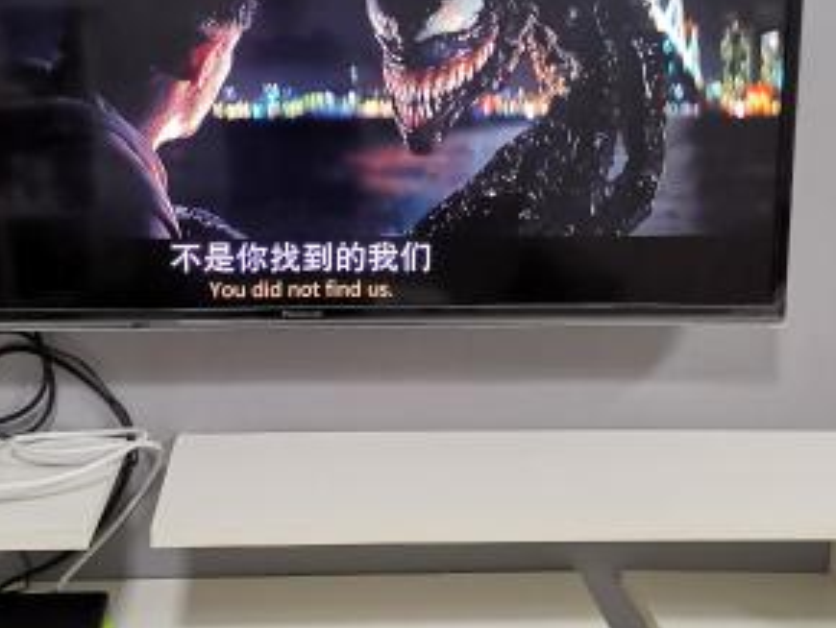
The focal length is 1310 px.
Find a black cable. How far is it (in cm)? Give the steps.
Position in the image: (30, 413)
Edges: (4, 332), (73, 554)
Apparent span = √((73 - 4)² + (554 - 332)²) = 232 px
True span ≈ 22.9 cm
Depth = focal length × true span / apparent span = 1310 × 22.9 / 232 = 129.3 cm
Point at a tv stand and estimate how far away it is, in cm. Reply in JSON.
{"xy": [436, 623], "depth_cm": 122.7}
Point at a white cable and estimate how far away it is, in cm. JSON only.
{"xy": [24, 450], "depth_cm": 124.0}
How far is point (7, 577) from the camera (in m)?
1.294
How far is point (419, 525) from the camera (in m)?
1.102
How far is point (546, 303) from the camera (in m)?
1.230
